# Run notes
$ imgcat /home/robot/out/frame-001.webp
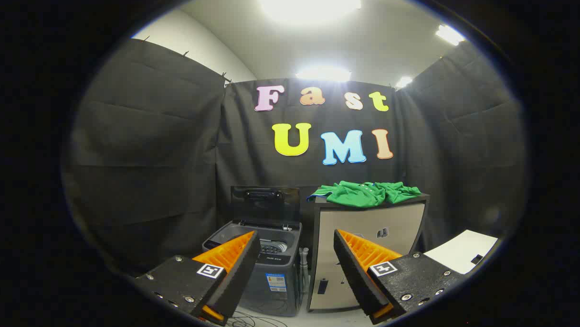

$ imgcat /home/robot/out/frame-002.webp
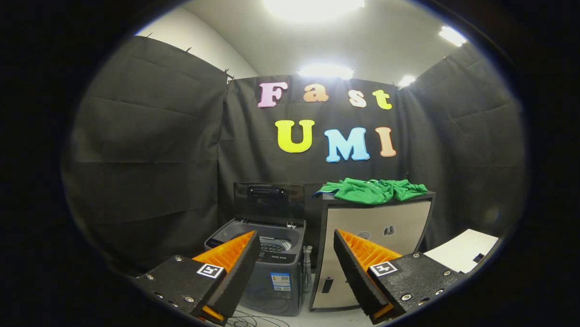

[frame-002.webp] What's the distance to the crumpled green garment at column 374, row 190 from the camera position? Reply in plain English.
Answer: The crumpled green garment at column 374, row 190 sits about 17.2 inches away.
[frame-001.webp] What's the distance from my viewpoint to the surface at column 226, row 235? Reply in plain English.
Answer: 24.2 inches from the camera.
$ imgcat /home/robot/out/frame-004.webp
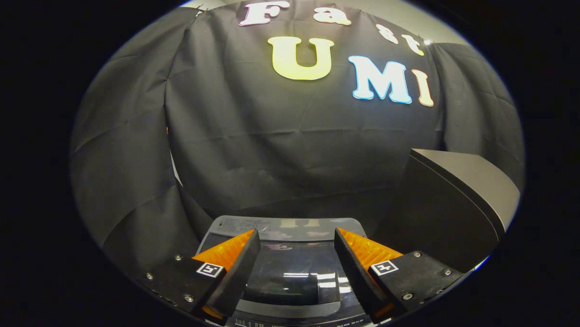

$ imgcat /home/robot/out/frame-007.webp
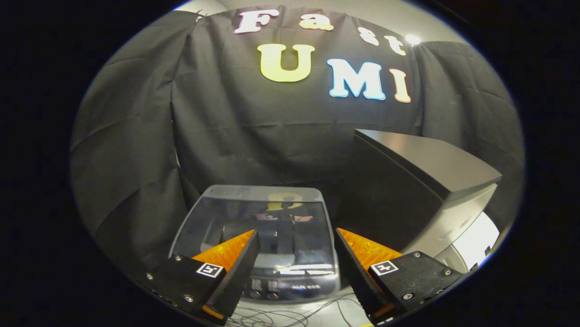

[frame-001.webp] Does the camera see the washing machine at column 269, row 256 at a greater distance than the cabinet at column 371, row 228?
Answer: Yes
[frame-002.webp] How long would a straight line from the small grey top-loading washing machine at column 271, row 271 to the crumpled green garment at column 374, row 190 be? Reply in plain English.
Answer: ~17.7 inches
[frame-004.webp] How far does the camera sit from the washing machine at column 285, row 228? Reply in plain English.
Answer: Roughly 13.4 inches.
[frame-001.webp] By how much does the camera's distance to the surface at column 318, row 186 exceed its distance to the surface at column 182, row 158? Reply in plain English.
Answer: 14.5 inches more distance.
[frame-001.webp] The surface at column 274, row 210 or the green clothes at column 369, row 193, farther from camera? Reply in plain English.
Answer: The surface at column 274, row 210 is the farther one.
